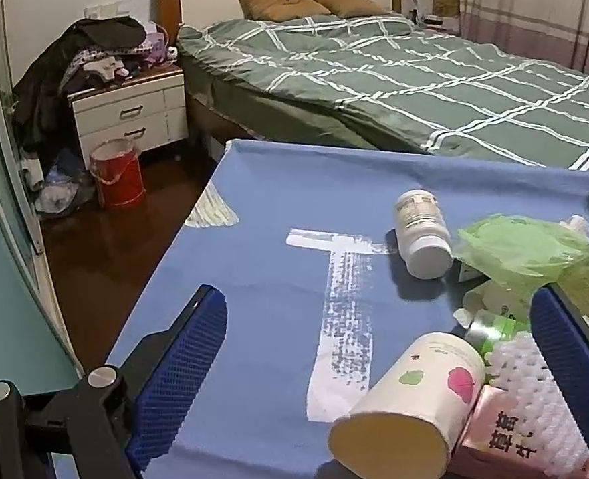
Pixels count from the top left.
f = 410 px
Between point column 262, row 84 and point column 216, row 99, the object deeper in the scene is point column 216, row 99.
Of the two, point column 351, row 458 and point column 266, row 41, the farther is point column 266, row 41.
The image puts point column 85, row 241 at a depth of 1.62 m.
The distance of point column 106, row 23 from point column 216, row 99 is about 0.71 m.
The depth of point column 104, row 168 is 1.68 m.
